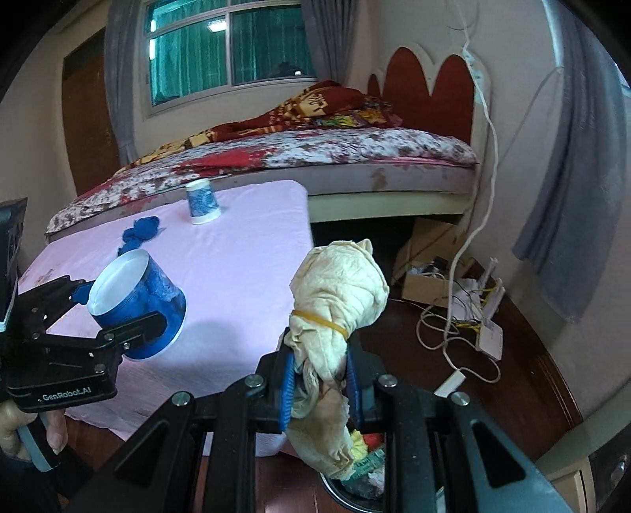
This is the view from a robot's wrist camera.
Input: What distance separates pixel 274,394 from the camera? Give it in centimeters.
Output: I'd estimate 7.2 centimeters.
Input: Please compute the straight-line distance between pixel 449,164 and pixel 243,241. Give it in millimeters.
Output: roughly 774 millimeters
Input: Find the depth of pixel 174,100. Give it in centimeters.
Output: Depth: 147.7 centimeters.
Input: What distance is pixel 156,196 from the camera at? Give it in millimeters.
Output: Close to 641 millimeters.
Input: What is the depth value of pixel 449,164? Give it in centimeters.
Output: I'd estimate 73.0 centimeters.
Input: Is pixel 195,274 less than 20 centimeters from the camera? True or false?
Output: False.
